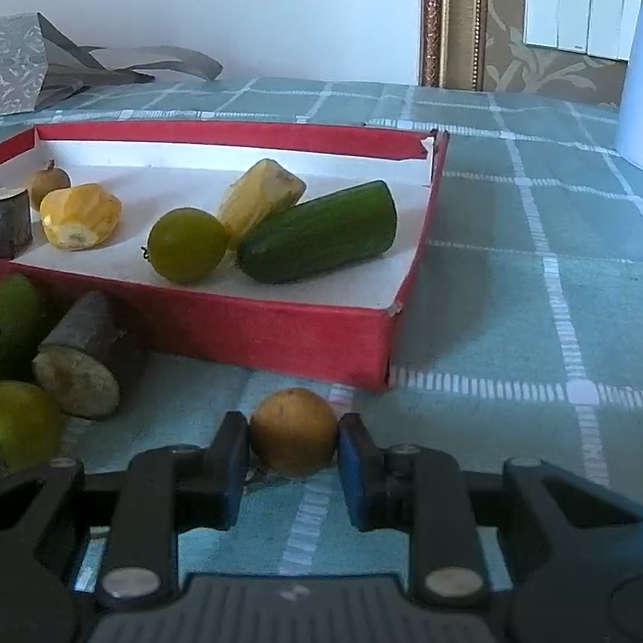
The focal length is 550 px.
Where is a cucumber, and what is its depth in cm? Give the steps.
Pixel: (335, 230)
Endpoints: (236, 262), (395, 211)
Span in the image = sqrt((395 - 236)^2 + (262 - 211)^2) = 167 px
True span: about 7.6 cm
Depth = focal length * true span / span in the image = 550 * 7.6 / 167 = 25.0 cm
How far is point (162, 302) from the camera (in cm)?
19.4
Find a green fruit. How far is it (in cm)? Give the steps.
Pixel: (188, 240)
Endpoints: (152, 228), (220, 262)
Span in the image = sqrt((220 - 152)^2 + (262 - 228)^2) = 76 px
True span: about 3.5 cm
Depth = focal length * true span / span in the image = 550 * 3.5 / 76 = 25.3 cm
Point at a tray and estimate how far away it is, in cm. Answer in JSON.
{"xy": [327, 327], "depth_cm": 18.1}
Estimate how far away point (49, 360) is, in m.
0.169
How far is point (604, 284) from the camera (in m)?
0.248
